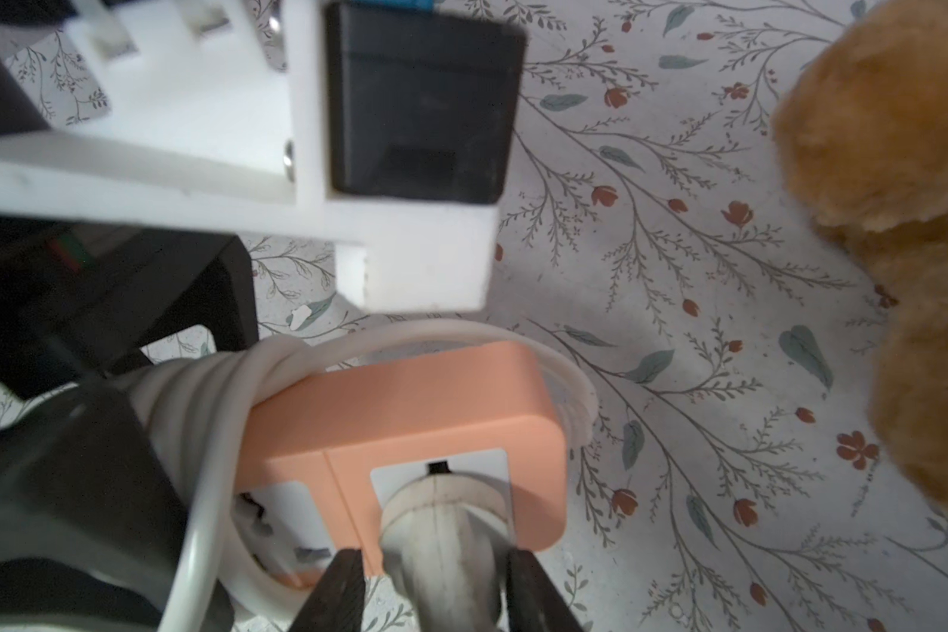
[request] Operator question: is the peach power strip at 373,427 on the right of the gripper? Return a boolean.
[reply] false
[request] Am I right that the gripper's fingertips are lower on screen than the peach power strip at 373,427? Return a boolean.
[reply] true
